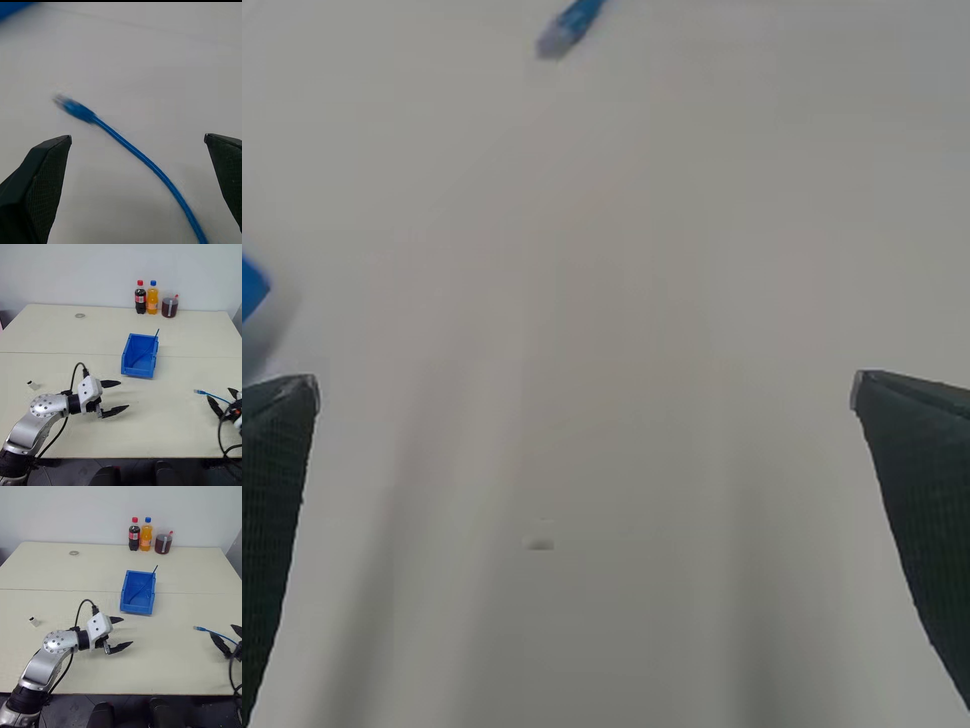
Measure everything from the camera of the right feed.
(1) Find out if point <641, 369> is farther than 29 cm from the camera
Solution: No.
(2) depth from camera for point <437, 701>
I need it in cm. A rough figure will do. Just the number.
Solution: 16
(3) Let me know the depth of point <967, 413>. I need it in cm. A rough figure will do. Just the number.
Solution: 8
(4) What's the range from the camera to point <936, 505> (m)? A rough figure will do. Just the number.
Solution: 0.09
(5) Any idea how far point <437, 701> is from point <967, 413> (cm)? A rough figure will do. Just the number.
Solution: 12
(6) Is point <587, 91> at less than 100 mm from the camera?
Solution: No.
